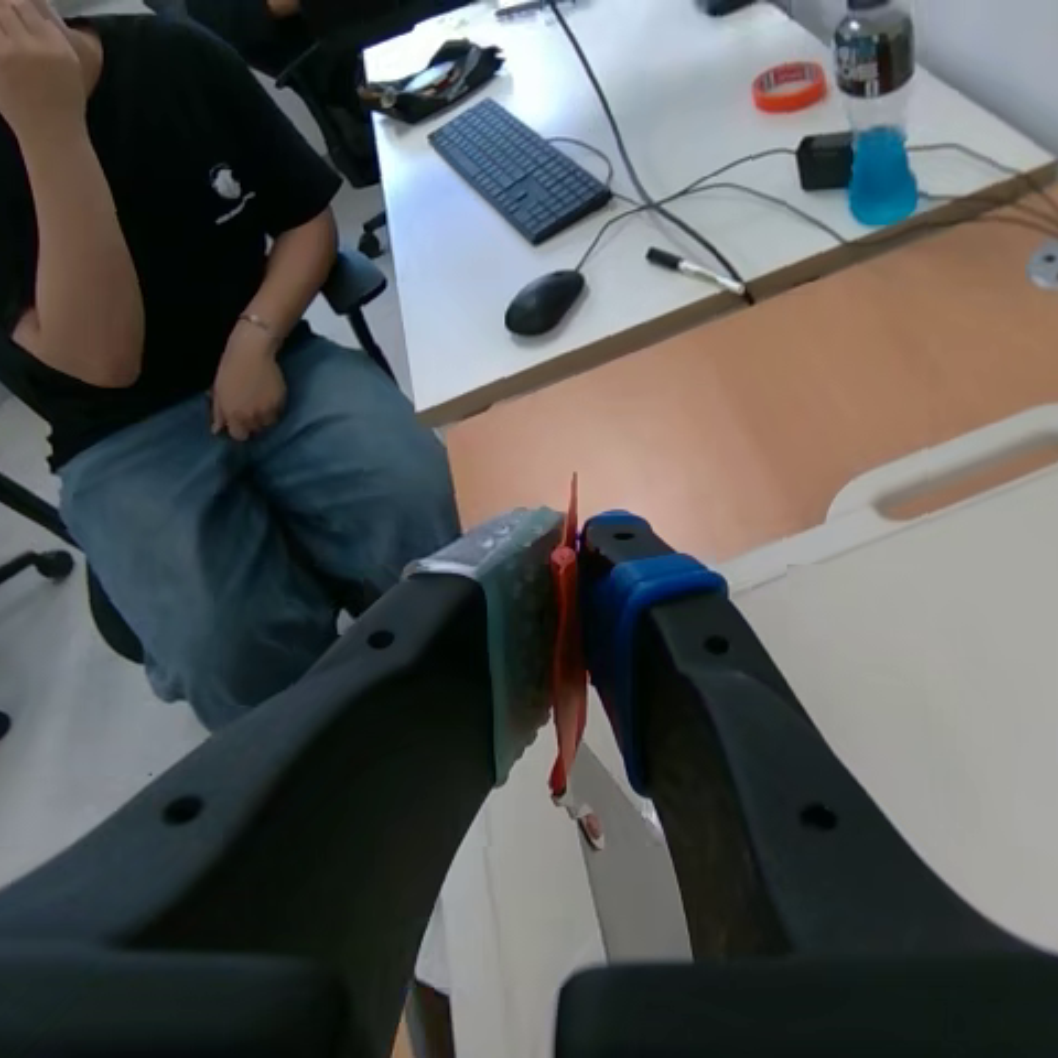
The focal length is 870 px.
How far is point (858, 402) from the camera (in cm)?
72.8
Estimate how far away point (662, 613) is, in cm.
9.8
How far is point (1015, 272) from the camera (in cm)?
78.0
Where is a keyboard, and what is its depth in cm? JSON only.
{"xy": [519, 166], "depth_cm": 109.7}
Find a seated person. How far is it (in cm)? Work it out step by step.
Location: (184, 355)
Endpoints: (21, 399), (334, 220)
Span in the image = sqrt((334 - 21)^2 + (399 - 220)^2) = 361 px
Physical span ≈ 44.9 cm
Depth = focal length * physical span / span in the image = 870 * 44.9 / 361 = 108.2 cm
